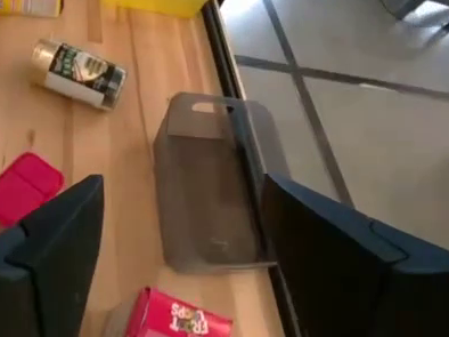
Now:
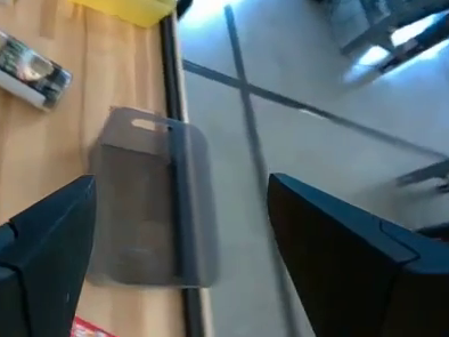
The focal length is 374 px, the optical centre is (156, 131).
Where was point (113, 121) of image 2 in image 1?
[173, 109]
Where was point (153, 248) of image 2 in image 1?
[233, 232]
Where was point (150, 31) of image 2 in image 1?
[194, 19]
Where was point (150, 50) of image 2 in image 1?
[197, 39]
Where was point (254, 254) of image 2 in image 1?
hidden
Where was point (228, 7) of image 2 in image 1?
out of view
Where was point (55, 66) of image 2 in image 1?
[109, 64]
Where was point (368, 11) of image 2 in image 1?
out of view
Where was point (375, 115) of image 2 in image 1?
[447, 78]
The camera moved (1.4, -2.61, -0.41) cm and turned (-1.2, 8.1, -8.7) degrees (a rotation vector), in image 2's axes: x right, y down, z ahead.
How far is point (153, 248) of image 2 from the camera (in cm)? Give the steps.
Same point in image 1: (233, 232)
Lens distortion: small
Without the rotation = (233, 232) rotated by (1.2, -8.1, 8.7) degrees = (164, 228)
Parallax in y = 228 - 248 = -20 px
Pixels from centre = 228 - 131 = 97 px
Depth = (focal length × move down - pixels from centre × move ahead) / parallax = (374 × (-2.61) - 97 × (-0.41)) / (-20) = (-976.14 - (-39.77)) / (-20) = -936.37 / (-20) = 46.8 cm
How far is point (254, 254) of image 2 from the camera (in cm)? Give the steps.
Same point in image 1: hidden, so can't triangulate
Depth by eye ≈ 168.0 cm
